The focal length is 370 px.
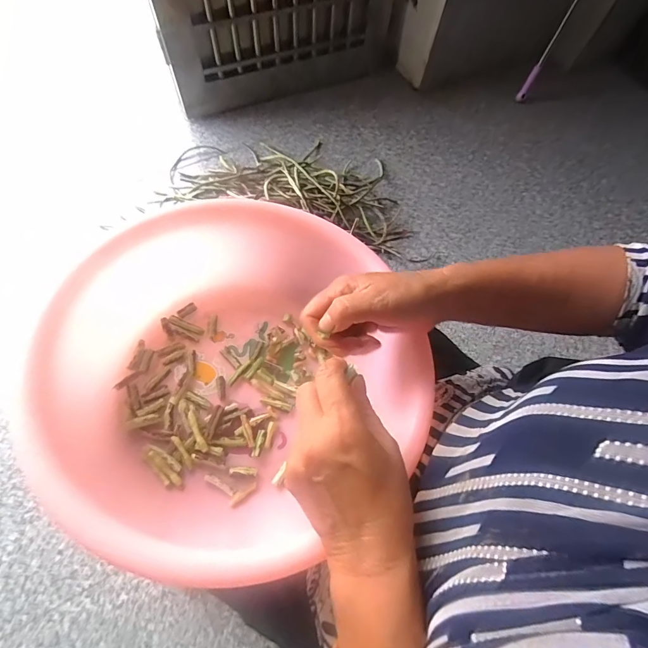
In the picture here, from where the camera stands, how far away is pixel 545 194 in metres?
1.039

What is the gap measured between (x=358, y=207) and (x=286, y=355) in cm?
60.6

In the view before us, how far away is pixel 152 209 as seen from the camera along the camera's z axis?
89.4 centimetres

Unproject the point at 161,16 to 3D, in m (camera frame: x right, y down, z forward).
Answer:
(-0.366, -0.694, 0.832)

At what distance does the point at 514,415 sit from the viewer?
22.7 centimetres

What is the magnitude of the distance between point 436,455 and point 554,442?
9.5cm

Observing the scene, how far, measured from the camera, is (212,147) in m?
1.009

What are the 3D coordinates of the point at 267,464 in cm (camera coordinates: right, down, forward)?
(-5.5, 13.6, 35.7)

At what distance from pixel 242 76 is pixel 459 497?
1.149 m

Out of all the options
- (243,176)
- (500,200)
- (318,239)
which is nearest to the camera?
(318,239)

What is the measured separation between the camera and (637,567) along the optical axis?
13.4 cm

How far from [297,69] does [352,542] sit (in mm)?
1178

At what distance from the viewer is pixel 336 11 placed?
3.217ft

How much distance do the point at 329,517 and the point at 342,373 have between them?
83 millimetres

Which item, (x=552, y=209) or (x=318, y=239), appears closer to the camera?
(x=318, y=239)

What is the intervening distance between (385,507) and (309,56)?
1223 mm

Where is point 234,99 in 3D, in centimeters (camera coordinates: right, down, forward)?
(-25.4, -63.8, 104.7)

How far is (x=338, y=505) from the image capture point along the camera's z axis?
210 millimetres

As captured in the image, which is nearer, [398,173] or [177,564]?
[177,564]

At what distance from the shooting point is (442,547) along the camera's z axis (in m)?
0.216

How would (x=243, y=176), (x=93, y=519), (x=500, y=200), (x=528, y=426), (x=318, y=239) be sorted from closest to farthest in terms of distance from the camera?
(x=528, y=426), (x=93, y=519), (x=318, y=239), (x=243, y=176), (x=500, y=200)

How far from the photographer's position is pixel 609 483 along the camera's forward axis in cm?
15.9

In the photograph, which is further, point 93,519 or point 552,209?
point 552,209
